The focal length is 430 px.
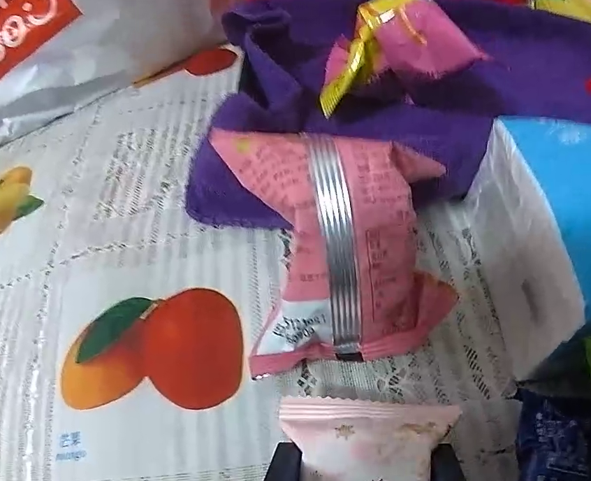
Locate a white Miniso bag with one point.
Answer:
(0, 7)

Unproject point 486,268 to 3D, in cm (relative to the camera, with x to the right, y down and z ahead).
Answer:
(7.8, 0.9, 16.5)

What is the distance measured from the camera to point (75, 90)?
291mm

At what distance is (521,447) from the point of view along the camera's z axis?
105 millimetres

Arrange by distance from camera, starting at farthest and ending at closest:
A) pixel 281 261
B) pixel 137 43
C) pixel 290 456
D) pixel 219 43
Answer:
1. pixel 219 43
2. pixel 137 43
3. pixel 281 261
4. pixel 290 456

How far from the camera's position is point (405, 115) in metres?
0.232

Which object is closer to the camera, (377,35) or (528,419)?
(528,419)

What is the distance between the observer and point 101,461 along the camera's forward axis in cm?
13.3

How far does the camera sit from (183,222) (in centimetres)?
20.2

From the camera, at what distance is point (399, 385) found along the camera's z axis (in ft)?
0.458

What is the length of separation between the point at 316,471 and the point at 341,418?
0.050 ft

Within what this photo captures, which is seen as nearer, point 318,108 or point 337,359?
point 337,359

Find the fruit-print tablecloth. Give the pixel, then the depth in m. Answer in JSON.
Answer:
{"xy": [21, 350], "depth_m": 0.169}

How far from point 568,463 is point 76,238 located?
0.235 m

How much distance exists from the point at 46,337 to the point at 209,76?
206mm

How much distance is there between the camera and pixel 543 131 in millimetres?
133

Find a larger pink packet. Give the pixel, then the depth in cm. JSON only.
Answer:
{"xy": [350, 252], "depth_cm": 12.1}

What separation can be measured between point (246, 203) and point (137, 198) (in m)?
0.073

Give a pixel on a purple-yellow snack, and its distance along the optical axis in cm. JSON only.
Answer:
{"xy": [399, 43], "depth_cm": 19.3}

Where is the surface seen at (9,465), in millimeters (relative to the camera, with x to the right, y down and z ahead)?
(-127, 83, 135)

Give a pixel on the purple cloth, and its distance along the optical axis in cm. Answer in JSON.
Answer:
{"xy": [546, 64], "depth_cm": 27.8}

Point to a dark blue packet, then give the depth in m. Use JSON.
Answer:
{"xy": [559, 477], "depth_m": 0.094}

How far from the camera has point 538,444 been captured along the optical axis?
0.101m
